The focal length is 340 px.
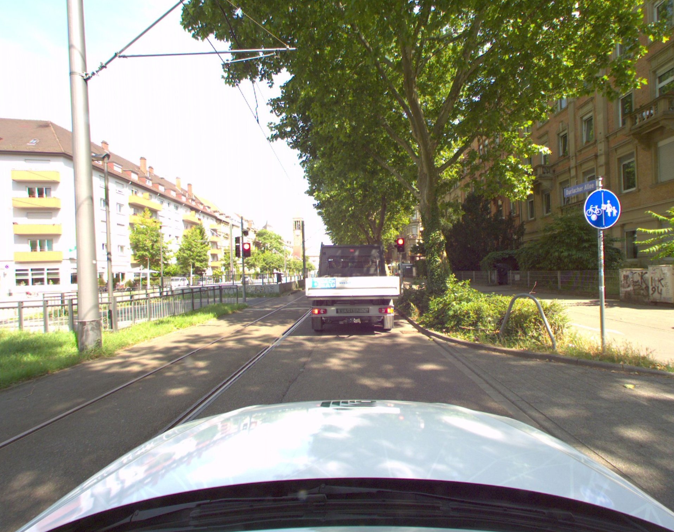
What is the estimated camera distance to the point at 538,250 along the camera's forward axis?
16085mm

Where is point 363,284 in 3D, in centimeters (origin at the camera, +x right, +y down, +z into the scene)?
(61, 41, 760)

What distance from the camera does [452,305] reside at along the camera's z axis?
7599 millimetres

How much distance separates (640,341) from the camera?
6031 mm

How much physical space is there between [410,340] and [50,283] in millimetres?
45420

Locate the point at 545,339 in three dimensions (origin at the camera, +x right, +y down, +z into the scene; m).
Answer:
(3.65, 1.27, 5.85)

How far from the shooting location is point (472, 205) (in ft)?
92.2

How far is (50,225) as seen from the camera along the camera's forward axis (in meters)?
37.4

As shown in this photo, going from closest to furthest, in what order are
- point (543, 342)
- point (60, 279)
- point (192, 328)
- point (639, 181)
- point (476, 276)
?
1. point (543, 342)
2. point (192, 328)
3. point (639, 181)
4. point (476, 276)
5. point (60, 279)

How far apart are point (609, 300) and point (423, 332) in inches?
301

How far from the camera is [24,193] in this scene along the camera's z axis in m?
37.7

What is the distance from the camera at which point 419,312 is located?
1046 centimetres

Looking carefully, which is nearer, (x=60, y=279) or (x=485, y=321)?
(x=485, y=321)

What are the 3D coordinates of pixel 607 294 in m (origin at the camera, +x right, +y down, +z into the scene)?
(9.67, 1.02, 11.95)

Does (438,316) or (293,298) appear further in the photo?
(293,298)

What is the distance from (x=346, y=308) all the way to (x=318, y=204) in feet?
80.4

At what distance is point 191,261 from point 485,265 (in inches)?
1534

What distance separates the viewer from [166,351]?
6.86 meters

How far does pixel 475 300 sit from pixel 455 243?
2211cm

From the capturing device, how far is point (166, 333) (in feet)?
28.6

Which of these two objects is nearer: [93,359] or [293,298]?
[93,359]

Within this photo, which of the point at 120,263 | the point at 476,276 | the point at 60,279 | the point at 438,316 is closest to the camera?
the point at 438,316

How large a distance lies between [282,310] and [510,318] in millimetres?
9107
